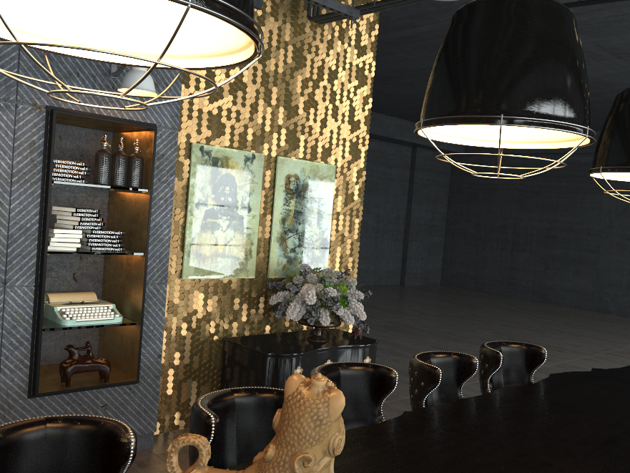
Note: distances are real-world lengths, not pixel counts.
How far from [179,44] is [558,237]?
1580 centimetres

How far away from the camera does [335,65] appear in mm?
5965

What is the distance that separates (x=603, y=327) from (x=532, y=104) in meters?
12.1

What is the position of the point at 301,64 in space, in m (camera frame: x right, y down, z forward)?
(-0.12, -1.54, 5.70)

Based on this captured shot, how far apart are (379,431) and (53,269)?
2989 mm

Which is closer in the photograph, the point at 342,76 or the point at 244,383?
the point at 244,383

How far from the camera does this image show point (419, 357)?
11.5 feet

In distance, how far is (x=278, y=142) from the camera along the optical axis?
5.59 metres

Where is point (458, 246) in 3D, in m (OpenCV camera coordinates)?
(4.11, 0.29, 18.12)

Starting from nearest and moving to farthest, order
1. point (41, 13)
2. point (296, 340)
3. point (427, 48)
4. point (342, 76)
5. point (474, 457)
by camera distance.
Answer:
1. point (41, 13)
2. point (474, 457)
3. point (296, 340)
4. point (342, 76)
5. point (427, 48)

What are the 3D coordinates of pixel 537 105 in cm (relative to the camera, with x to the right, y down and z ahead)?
(69, -40, 195)

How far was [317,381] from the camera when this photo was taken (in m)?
1.61

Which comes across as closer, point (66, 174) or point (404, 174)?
point (66, 174)

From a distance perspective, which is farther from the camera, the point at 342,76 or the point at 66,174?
the point at 342,76

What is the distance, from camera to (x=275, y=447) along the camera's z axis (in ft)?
5.36

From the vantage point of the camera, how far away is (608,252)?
14962 millimetres

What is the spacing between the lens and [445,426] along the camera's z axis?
9.52 ft

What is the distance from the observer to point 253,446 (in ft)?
8.56

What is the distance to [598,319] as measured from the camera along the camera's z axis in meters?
13.8

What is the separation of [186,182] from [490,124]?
3.43 metres

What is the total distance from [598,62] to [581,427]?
7500mm

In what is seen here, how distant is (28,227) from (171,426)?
2.03m

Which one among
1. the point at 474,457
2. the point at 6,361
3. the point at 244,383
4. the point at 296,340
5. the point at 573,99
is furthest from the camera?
the point at 296,340
